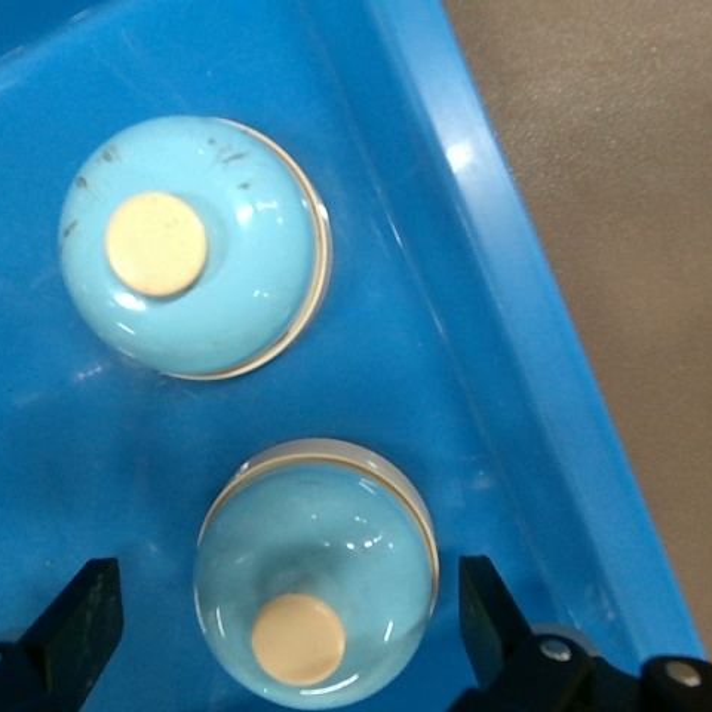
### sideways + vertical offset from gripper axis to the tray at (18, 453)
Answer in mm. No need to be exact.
Shift 80 mm left and 31 mm up.

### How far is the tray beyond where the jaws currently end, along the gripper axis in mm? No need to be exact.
It's 8 mm.

